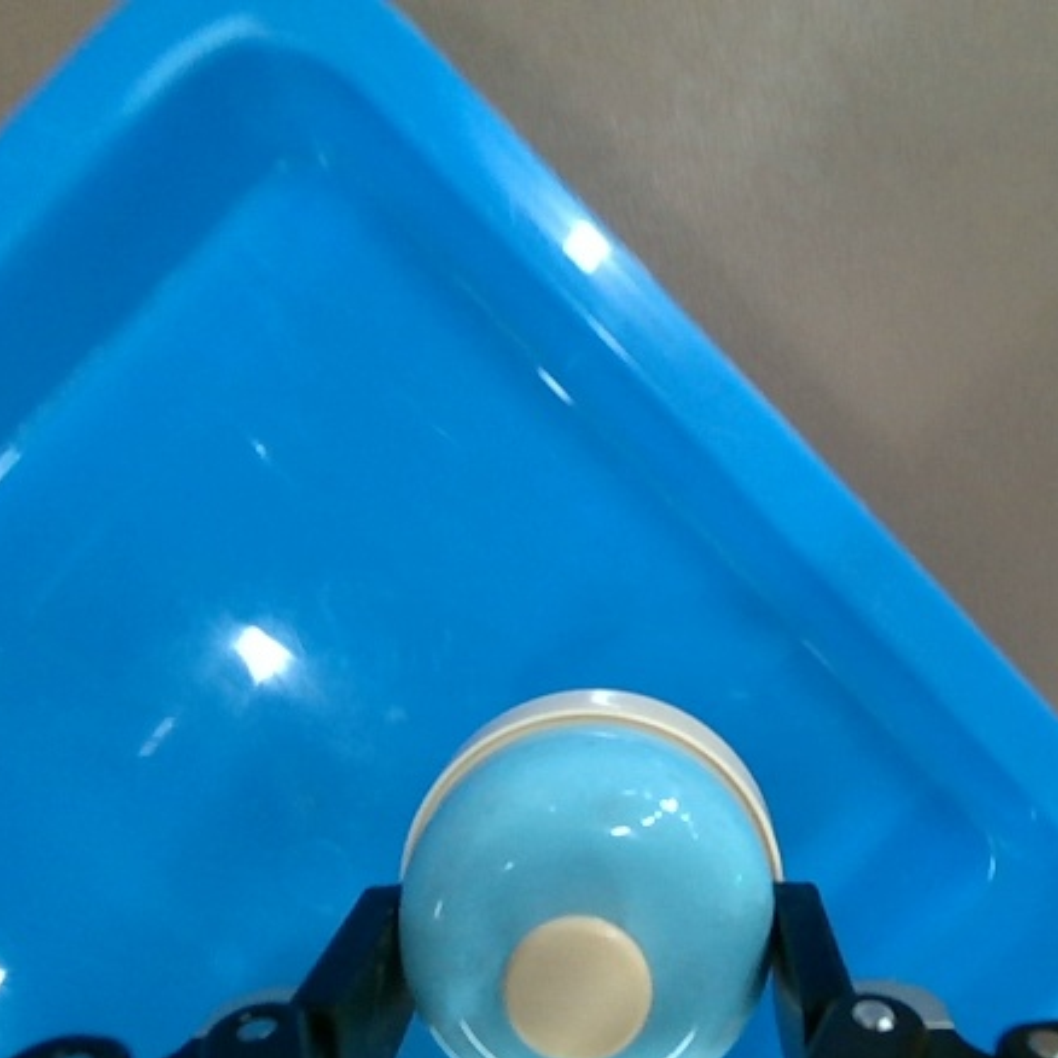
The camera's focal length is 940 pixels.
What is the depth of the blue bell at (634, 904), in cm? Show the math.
Physical size ≈ 5.4 cm
Edge pixels: (402, 904), (774, 904)
Size in pixels = 774 - 402 = 372 px
Depth = focal length · physical size / size in pixels = 940 · 5.4 / 372 = 13.6 cm
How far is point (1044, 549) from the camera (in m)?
0.21
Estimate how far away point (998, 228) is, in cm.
19.8
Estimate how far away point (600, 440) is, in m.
0.20
